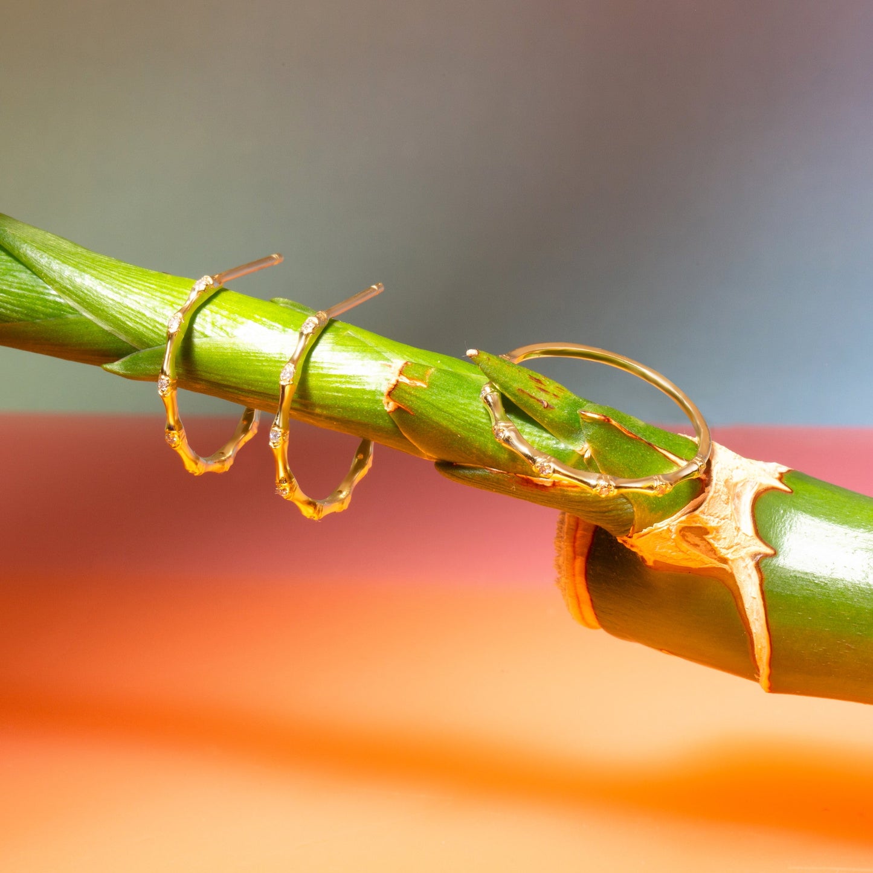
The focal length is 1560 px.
I'd like the real length of the bamboo style gold ring at <586, 476>, please. Report lengths in m.
0.019 metres
Say the depth of the earring post at <246, 269>.
[A] 0.085 metres
[B] 0.052 metres
[C] 0.139 metres
C
How far apart, point to point, are the earring post at <246, 269> and the bamboo style gold ring at <586, 476>?
[A] 0.017 metres
[B] 0.036 metres
B
